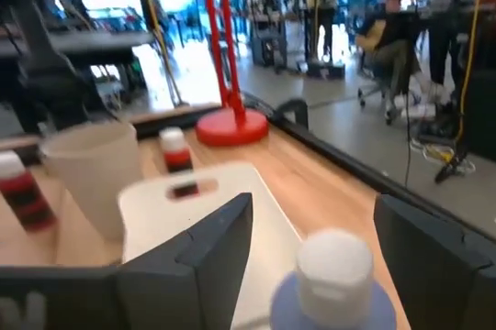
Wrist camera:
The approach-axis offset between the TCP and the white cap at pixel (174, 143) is 26.4 cm.
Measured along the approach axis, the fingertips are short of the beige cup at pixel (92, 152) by 19.4 cm.
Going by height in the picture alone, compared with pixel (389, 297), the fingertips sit higher.
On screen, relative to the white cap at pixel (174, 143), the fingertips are lower.
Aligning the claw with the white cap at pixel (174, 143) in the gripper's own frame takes 15.7 cm left and 4.8 cm down.
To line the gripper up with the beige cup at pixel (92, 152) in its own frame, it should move 21.5 cm left and 3.8 cm down.
